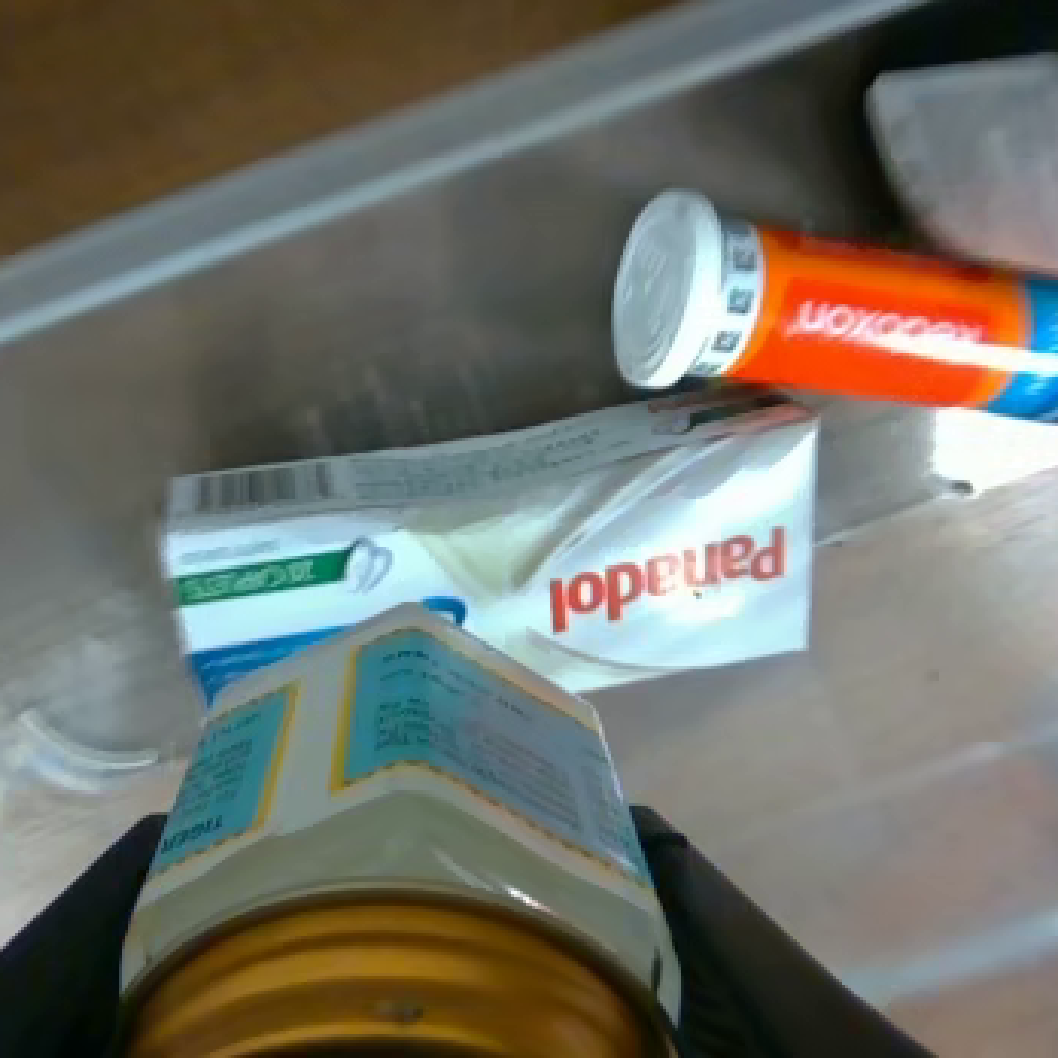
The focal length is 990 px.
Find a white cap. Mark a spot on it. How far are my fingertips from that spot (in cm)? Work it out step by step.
Where the fingertips would meet: pixel (396, 862), depth ≈ 9.5 cm
White cap: pixel (670, 262), depth ≈ 17.2 cm
Forward = object depth - fingertip depth = 17.2 - 9.5 = 7.7 cm
Right of the fingertips ≈ 4.7 cm
Down from the fingertips ≈ -7.7 cm
Total distance = √(forward² + right² + down²) = √(7.7² + 4.7² + (-7.7)²) = 11.9 cm
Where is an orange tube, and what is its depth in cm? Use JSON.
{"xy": [752, 302], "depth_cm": 16.8}
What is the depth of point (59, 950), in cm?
6.7
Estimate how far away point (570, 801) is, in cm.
8.0
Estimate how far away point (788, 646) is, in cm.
19.6
